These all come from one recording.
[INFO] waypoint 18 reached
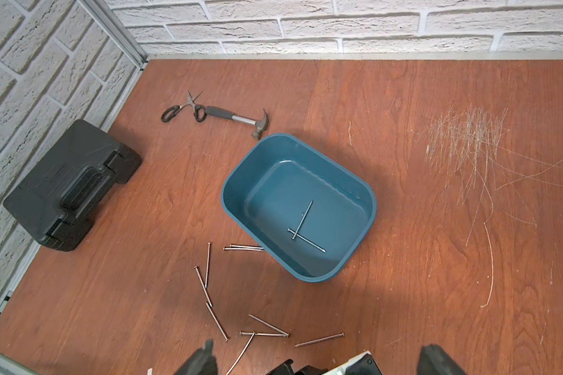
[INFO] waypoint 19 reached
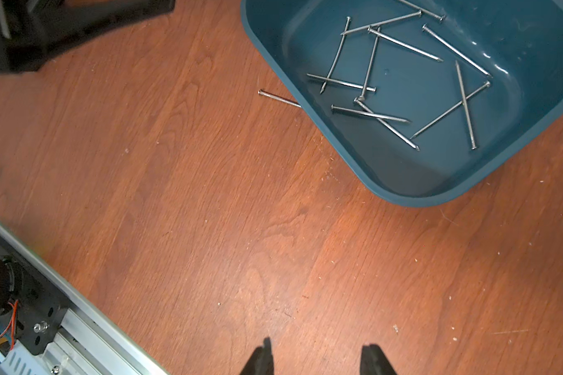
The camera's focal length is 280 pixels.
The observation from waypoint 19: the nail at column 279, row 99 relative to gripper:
4 cm to the left, then 5 cm up, then 24 cm forward
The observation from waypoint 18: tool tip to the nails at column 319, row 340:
33 cm
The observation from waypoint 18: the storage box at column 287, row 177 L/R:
Left
